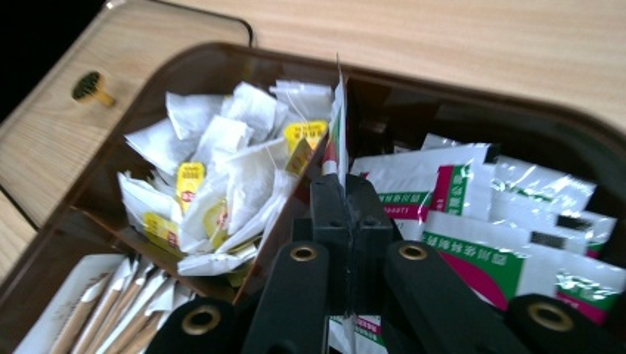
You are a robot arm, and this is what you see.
Question: how far is point (266, 62) from point (207, 118) in real life
Answer: 0.054m

Question: Please give distance of point (396, 50) from point (80, 313).
Answer: 0.258m

Question: Depth to point (207, 118), please.
Answer: 0.209m

Question: Based on this photo, what's the distance between point (216, 154) and point (405, 158)?
Answer: 0.098m

Question: Which object lies further away from the lens, point (396, 50) or point (266, 62)?
Answer: point (396, 50)

Question: How far into the scene is point (80, 313), counting from the camera?
Answer: 0.174m

Question: Figure out whether point (405, 158) or point (340, 55) is nearer the camera.
Answer: point (405, 158)

Question: Give the depth of point (216, 154) relative to the camera.
Answer: 0.169m

